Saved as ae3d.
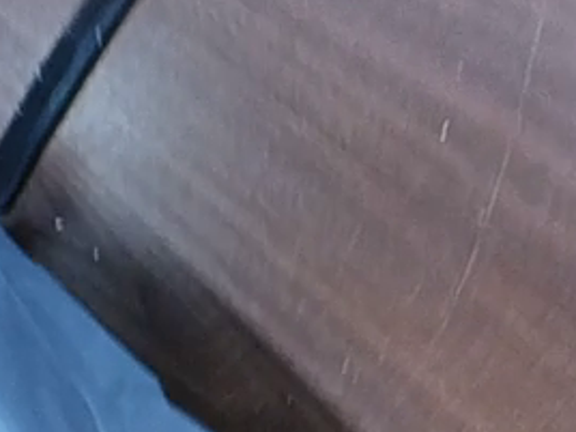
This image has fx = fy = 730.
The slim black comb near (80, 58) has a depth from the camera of 0.314 meters.
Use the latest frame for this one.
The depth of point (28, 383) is 0.199 meters.
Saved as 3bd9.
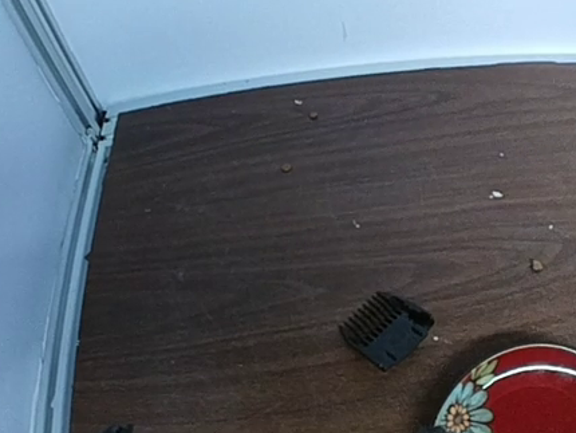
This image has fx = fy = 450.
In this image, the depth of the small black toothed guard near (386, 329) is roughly 0.302 meters.
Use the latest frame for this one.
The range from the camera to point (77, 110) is 0.479 meters.
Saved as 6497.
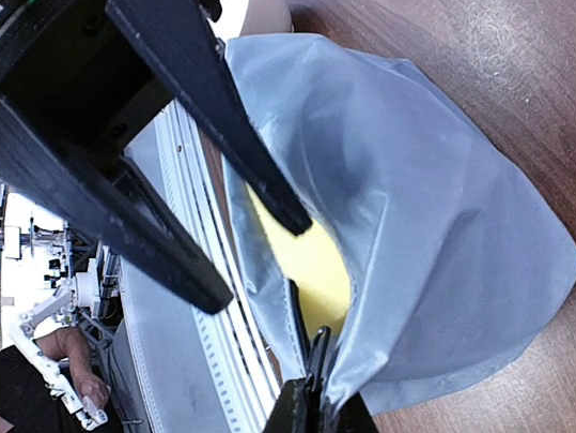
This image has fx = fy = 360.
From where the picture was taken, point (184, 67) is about 0.070 meters away.
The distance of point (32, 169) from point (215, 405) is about 0.402 meters.
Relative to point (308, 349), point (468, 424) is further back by 0.057 meters.
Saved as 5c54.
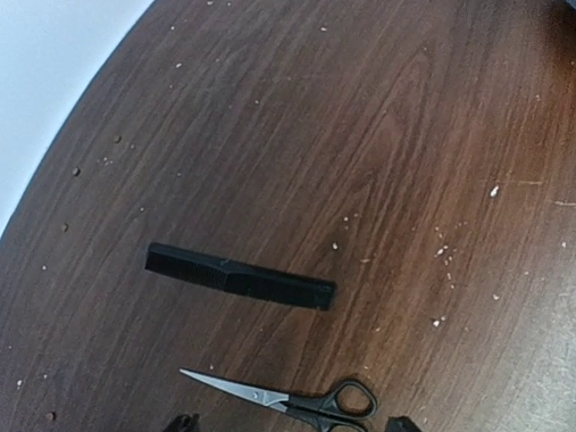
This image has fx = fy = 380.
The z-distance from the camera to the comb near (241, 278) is 0.288 meters.
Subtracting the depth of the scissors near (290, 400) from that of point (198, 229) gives 0.081 meters.
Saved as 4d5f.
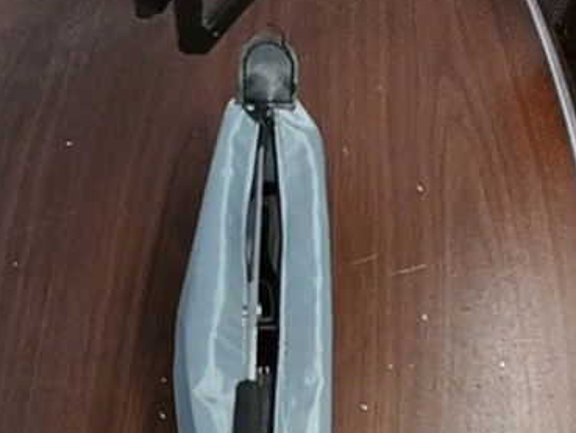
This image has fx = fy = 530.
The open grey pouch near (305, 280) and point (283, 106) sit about 0.090 meters from each other.
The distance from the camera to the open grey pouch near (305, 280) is 0.234 meters.
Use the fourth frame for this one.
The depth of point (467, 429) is 0.199 meters.
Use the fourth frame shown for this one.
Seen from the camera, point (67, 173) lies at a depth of 0.418 meters.
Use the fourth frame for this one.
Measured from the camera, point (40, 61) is 0.425 meters away.
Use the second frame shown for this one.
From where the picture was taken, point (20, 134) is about 0.371 meters away.
